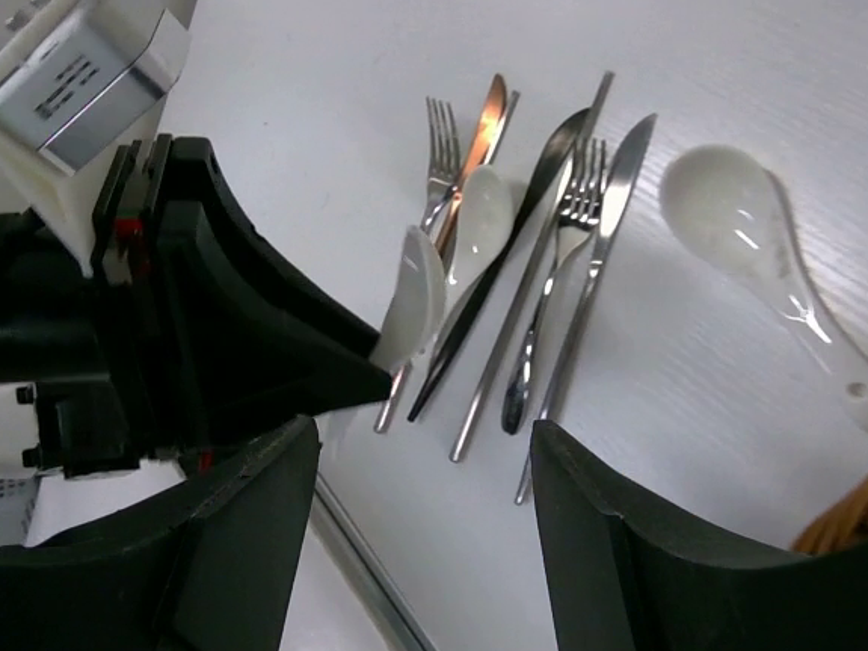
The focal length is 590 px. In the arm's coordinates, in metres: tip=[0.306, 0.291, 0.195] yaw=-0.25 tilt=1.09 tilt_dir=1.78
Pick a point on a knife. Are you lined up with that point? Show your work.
Knife: pixel (606, 224)
Spot straight below the gripper: (673, 406)
Error right in the picture: about -0.032 m
Error up in the picture: about 0.092 m
Picture right, in the arm's axes = (cos(yaw), sin(yaw)) = (cos(-0.25), sin(-0.25)) = (0.969, -0.247)
Picture up, in the arm's axes = (-sin(yaw), cos(yaw)) = (0.247, 0.969)
Move = error right * picture right + error up * picture up = -0.032 * (0.969, -0.247) + 0.092 * (0.247, 0.969) = (-0.008, 0.097) m
Goal = tip + move = (0.306, 0.291) + (-0.008, 0.097) = (0.298, 0.388) m
Length of the move = sqrt((-0.008)^2 + 0.097^2) = 0.097 m
Lined up (within 0.02 m)? 0.097 >= 0.02, so no
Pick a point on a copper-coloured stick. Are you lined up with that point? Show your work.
Copper-coloured stick: pixel (480, 132)
Spot straight below the gripper: (673, 406)
Error right in the picture: about -0.108 m
Error up in the picture: about 0.160 m
Picture right, in the arm's axes = (cos(yaw), sin(yaw)) = (cos(-0.25), sin(-0.25)) = (0.969, -0.247)
Picture up, in the arm's axes = (-sin(yaw), cos(yaw)) = (0.247, 0.969)
Move = error right * picture right + error up * picture up = -0.108 * (0.969, -0.247) + 0.160 * (0.247, 0.969) = (-0.065, 0.182) m
Goal = tip + move = (0.306, 0.291) + (-0.065, 0.182) = (0.241, 0.473) m
Length of the move = sqrt((-0.065)^2 + 0.182^2) = 0.193 m
Lined up (within 0.02 m)? 0.193 >= 0.02, so no
